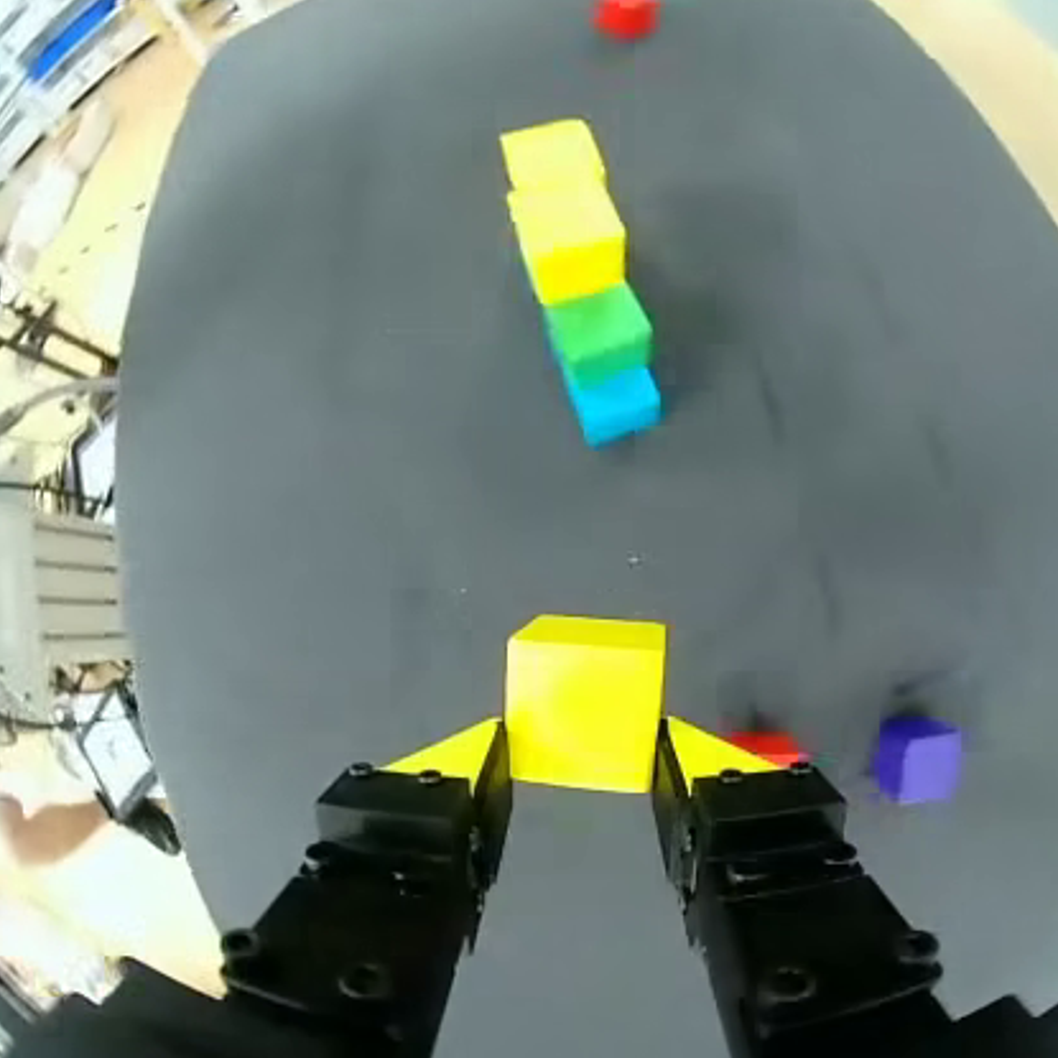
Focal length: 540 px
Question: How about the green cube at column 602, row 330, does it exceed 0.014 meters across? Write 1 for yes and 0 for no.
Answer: 1

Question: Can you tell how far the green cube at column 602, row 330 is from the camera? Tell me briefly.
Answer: Maybe 0.175 meters.

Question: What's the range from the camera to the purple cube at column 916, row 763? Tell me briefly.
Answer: Roughly 0.183 meters from the viewpoint.

